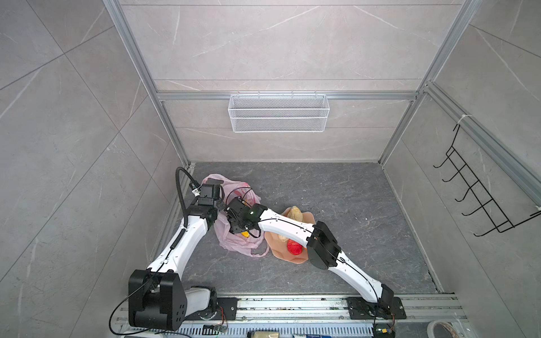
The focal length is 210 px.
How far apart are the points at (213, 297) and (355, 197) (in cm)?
80.0
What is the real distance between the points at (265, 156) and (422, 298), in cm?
97.6
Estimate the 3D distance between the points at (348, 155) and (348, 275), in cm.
79.5
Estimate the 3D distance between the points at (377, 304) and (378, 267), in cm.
23.6
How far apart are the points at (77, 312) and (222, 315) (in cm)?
42.2
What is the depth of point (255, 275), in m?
0.829
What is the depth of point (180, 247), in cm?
47.9
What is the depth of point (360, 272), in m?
0.645
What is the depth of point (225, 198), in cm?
72.0
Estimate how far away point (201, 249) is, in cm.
89.6
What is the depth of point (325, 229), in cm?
61.3
